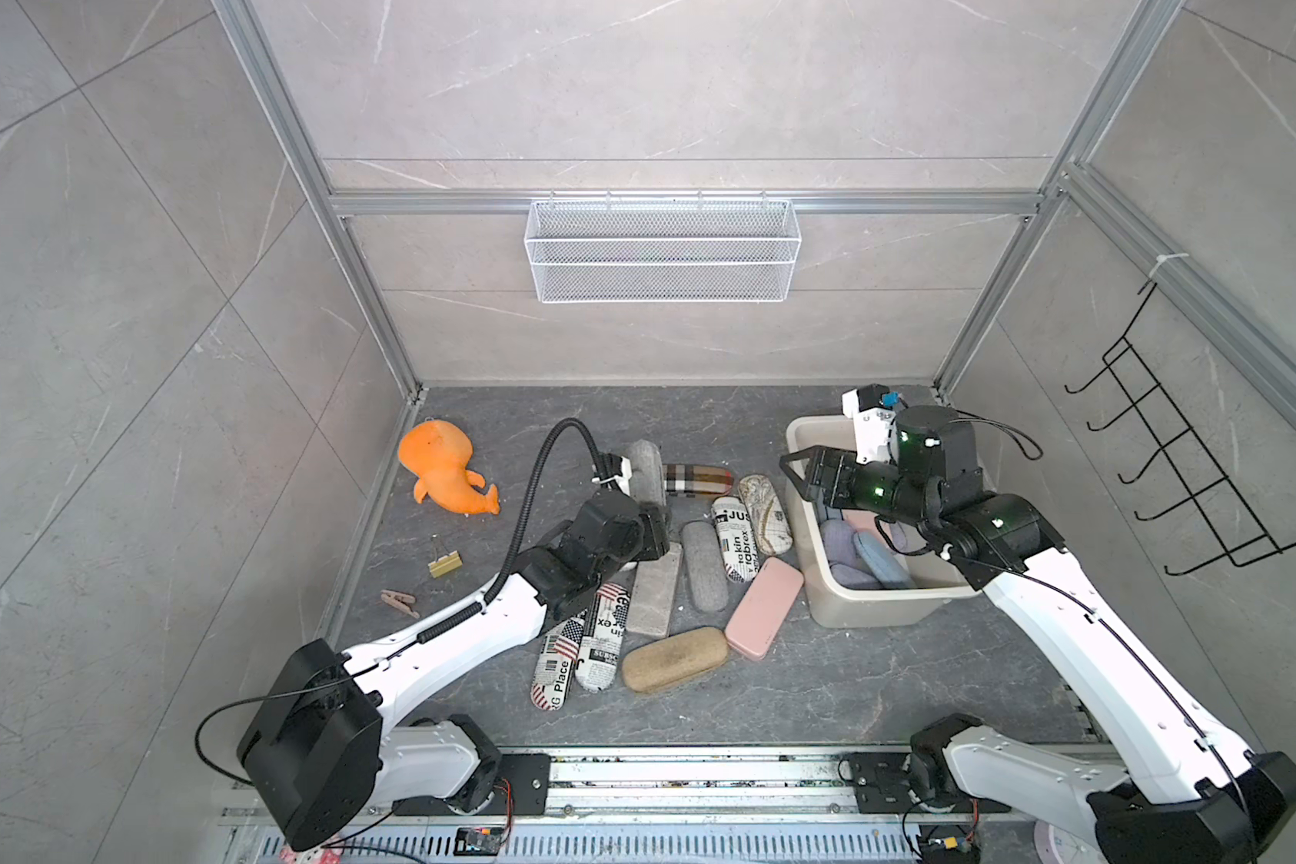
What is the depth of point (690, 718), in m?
0.809
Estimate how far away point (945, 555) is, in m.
0.503
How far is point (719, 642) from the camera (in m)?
0.851
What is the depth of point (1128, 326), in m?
0.778
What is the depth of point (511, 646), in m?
0.554
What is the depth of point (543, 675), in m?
0.819
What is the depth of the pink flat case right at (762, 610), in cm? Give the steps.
Endpoints: (738, 657), (786, 562)
Real span ≈ 17.4 cm
Span in pixels = √((786 − 738)² + (657 − 562)²) = 106 px
Focal length ≈ 560 px
Distance from the camera = focal length × real span ÷ span in pixels = 560 × 17.4 ÷ 106 = 91.9 cm
